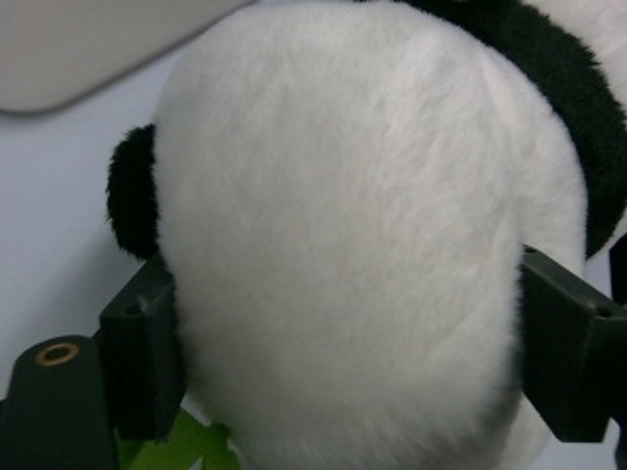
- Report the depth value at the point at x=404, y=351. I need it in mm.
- 72mm
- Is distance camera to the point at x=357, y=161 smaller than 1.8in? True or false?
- false
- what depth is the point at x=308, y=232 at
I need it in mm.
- 77mm
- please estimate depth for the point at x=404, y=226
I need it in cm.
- 7.1cm
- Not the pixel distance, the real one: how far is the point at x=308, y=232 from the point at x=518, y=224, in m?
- 0.042m
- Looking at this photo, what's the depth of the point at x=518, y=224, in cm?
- 8.5cm
